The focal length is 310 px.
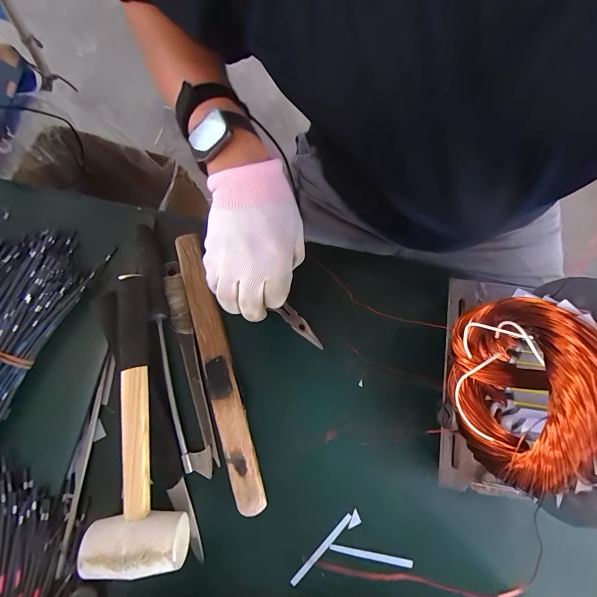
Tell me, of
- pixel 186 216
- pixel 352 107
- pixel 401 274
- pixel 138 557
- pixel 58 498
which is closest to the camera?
pixel 138 557

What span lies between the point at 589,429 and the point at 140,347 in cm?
32.9

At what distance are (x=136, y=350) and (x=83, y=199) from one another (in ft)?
0.606

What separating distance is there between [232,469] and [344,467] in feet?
0.370

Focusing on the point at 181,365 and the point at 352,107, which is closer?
the point at 181,365

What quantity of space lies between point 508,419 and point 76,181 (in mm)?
1054

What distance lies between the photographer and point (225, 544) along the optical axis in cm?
29.3

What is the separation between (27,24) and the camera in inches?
28.38

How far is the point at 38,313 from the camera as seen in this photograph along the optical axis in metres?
0.302

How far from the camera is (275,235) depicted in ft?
0.871

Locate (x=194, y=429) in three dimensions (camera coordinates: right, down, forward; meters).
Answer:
(-0.105, 0.132, 0.312)

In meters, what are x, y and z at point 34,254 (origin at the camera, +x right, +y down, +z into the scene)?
(-0.273, -0.046, 0.320)

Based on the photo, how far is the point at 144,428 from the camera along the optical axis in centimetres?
28.3

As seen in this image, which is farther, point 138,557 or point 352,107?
point 352,107

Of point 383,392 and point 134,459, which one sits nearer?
point 134,459

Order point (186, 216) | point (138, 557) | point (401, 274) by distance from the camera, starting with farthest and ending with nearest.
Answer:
1. point (186, 216)
2. point (401, 274)
3. point (138, 557)

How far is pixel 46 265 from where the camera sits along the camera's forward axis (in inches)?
12.35

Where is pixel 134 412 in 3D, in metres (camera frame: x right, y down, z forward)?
(-0.149, 0.104, 0.282)

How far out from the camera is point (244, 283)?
27.5 centimetres

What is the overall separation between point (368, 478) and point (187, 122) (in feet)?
1.287

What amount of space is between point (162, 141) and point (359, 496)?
152.2 cm

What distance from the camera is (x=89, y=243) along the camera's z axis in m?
0.347

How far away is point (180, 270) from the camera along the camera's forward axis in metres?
0.329
